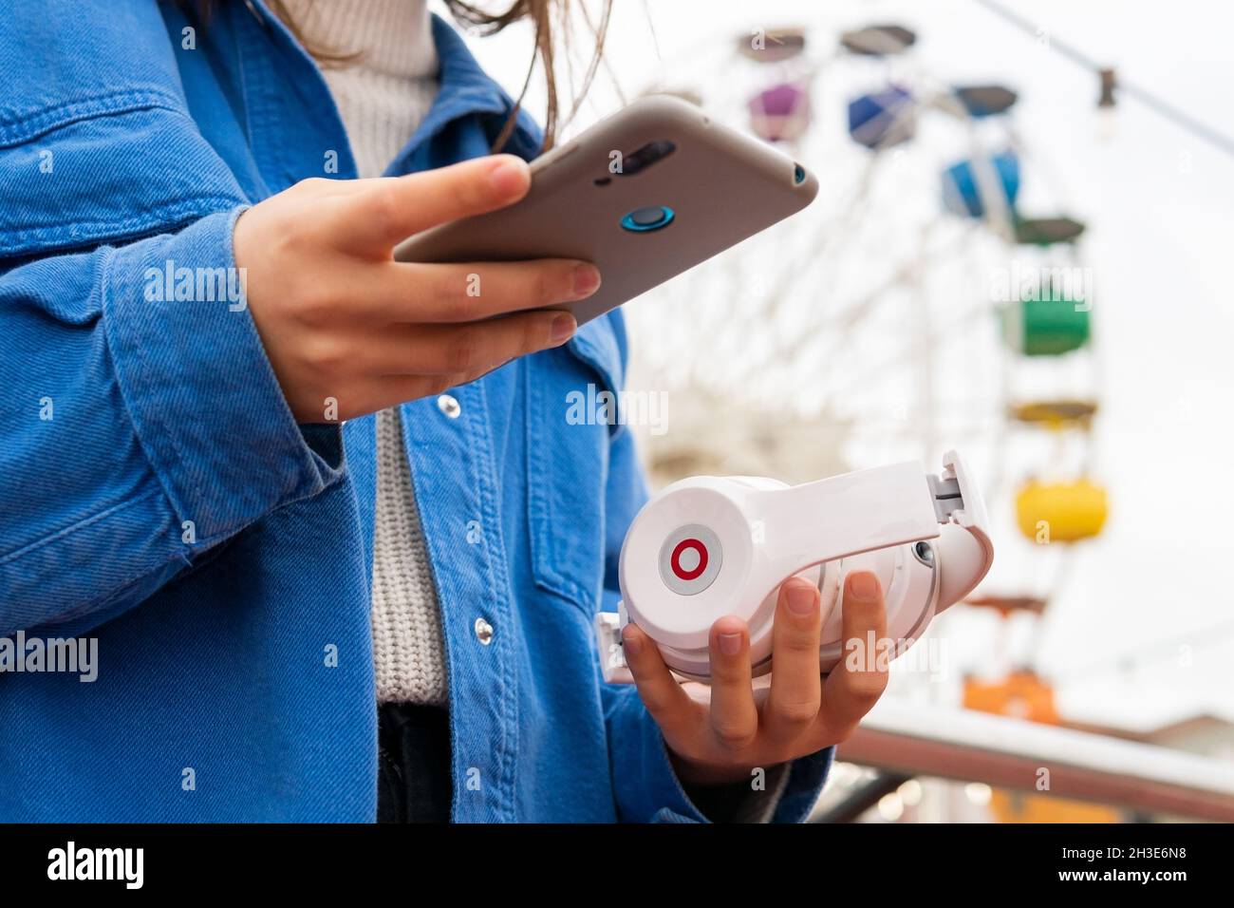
Can you measure the shirt cuff at (x=208, y=382) to the smartphone at (x=634, y=202) in metres? Return JSON.
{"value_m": 0.152}
